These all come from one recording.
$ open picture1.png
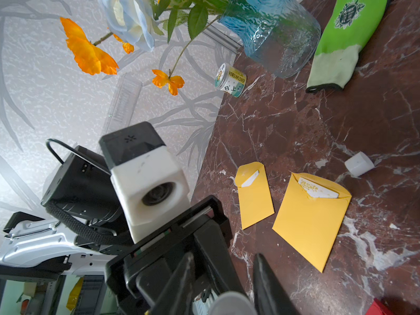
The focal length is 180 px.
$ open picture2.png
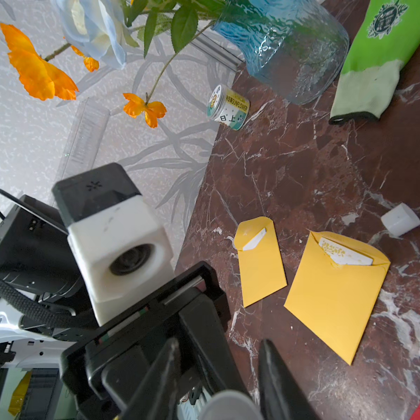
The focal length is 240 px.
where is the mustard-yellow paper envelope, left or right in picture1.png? right
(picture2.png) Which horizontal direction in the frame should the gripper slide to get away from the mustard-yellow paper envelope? left
